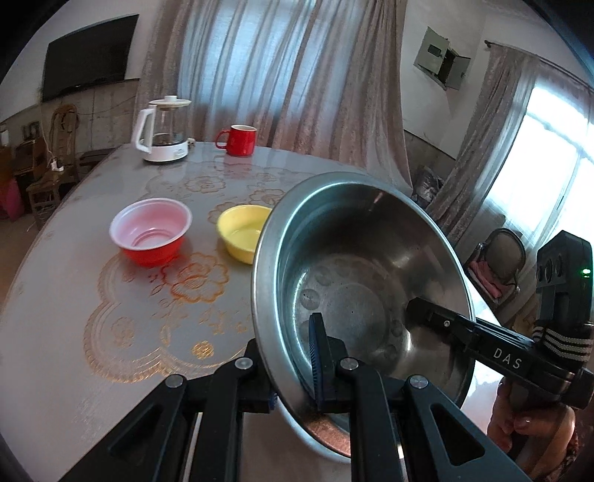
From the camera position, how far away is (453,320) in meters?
0.133

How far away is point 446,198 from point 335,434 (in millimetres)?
2615

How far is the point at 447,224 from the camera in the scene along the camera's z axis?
2.066m

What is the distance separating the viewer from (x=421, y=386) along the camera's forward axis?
0.203 ft

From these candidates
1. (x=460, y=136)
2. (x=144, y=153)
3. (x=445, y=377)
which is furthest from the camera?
(x=460, y=136)

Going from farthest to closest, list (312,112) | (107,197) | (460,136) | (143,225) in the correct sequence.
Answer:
(460,136)
(312,112)
(107,197)
(143,225)

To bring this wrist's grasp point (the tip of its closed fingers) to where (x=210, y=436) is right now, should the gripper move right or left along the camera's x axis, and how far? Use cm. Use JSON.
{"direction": "left", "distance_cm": 2.2}

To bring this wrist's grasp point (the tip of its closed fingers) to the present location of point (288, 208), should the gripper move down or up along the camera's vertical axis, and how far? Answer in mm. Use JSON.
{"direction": "up", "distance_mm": 60}

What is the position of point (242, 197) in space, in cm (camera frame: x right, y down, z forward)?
(-11.0, -12.7, 45.1)

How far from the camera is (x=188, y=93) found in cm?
121.4

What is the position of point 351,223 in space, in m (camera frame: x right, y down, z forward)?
(0.041, -0.025, 0.163)

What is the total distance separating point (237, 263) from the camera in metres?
0.314

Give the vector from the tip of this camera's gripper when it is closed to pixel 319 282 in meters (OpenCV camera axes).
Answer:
(0.017, -0.018, 0.027)

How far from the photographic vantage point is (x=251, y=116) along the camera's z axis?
148.7 cm

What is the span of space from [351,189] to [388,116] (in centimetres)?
196.9

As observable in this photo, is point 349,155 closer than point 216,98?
No

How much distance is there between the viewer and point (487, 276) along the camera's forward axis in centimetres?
146.9

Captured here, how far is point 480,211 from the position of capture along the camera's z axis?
174.8 centimetres

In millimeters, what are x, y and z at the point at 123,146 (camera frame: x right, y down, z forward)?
(-581, -378, 534)

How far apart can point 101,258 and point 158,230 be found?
0.102 metres

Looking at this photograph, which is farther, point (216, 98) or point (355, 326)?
point (216, 98)

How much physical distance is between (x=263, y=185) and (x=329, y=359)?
48.9 centimetres

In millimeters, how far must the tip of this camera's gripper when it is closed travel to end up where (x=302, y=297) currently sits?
20

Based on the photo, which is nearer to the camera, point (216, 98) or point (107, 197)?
point (107, 197)

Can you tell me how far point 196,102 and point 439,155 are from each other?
2.736 meters

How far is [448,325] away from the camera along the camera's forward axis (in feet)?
0.449

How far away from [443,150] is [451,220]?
3.192 feet
